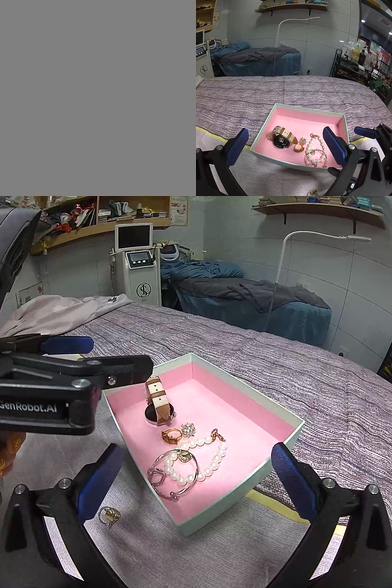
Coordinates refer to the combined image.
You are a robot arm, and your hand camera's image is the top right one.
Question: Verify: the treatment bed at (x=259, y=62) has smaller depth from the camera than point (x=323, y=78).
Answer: Nope

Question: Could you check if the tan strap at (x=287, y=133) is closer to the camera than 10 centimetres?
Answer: Nope

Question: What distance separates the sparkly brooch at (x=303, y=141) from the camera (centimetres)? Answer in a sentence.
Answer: Looking through the camera, the sparkly brooch at (x=303, y=141) is about 21.2 centimetres away.

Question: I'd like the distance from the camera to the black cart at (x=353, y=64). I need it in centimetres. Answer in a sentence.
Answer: The camera sees the black cart at (x=353, y=64) at a depth of 66.3 centimetres.

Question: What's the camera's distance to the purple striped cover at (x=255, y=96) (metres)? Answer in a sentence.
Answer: The z-distance from the camera to the purple striped cover at (x=255, y=96) is 0.351 metres.

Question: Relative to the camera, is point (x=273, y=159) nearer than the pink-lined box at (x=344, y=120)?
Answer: Yep

